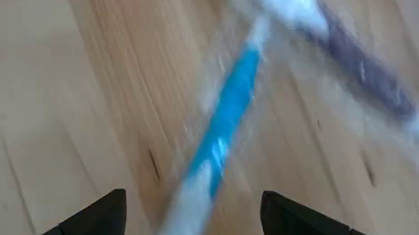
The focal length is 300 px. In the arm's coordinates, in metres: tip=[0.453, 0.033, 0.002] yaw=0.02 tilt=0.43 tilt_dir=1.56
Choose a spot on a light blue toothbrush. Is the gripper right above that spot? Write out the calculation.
Light blue toothbrush: pixel (226, 123)
Spot straight below the gripper: (193, 200)
Error right in the picture: about 0.014 m
Error up in the picture: about 0.031 m
Picture right, in the arm's axes = (cos(yaw), sin(yaw)) = (cos(0.02), sin(0.02)) = (1.000, 0.020)
Picture up, in the arm's axes = (-sin(yaw), cos(yaw)) = (-0.020, 1.000)
Move = error right * picture right + error up * picture up = 0.014 * (1.000, 0.020) + 0.031 * (-0.020, 1.000) = (0.013, 0.031) m
Goal = tip + move = (0.453, 0.033) + (0.013, 0.031) = (0.466, 0.064) m
Length of the move = sqrt(0.013^2 + 0.031^2) = 0.034 m
Lined up (within 0.02 m)? 0.034 >= 0.02, so no
